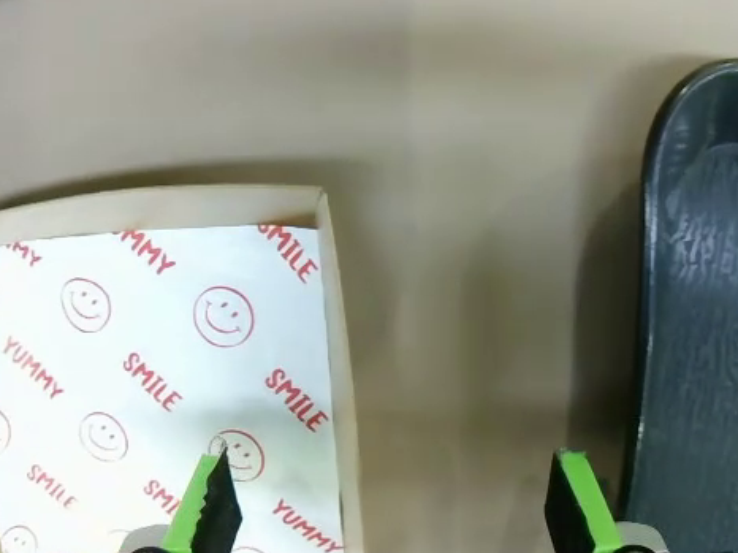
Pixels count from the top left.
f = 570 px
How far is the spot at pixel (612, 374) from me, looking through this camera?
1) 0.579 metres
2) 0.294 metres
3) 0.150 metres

3) 0.150 metres

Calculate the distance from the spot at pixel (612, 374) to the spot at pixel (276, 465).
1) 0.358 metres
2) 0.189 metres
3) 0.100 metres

3) 0.100 metres

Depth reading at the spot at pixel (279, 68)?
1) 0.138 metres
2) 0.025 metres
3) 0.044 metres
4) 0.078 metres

1) 0.138 metres

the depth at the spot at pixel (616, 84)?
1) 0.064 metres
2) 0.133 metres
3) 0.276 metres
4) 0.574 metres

2) 0.133 metres

